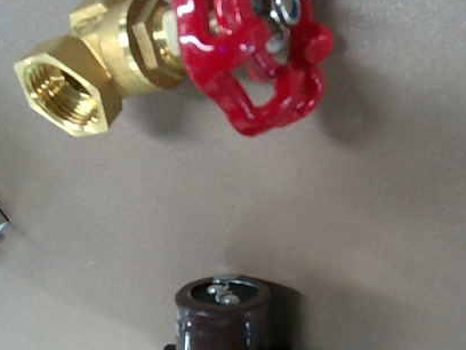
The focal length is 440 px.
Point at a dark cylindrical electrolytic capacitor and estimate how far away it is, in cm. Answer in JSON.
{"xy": [223, 344], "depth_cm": 13.0}
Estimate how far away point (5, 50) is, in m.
0.158
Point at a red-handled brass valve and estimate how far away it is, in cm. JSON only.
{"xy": [239, 16], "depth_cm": 7.7}
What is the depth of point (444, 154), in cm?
11.4
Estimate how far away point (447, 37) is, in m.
0.105
